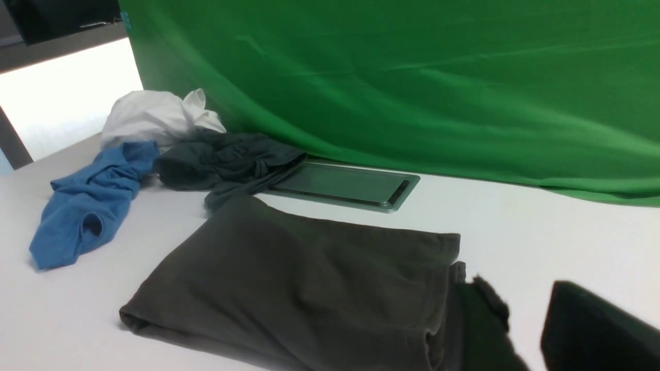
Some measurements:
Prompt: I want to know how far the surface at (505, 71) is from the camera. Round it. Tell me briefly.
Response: Its depth is about 61 centimeters.

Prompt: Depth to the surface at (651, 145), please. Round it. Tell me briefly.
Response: Somewhere near 58 centimeters.

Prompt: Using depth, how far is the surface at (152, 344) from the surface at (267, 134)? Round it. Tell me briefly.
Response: About 46 centimeters apart.

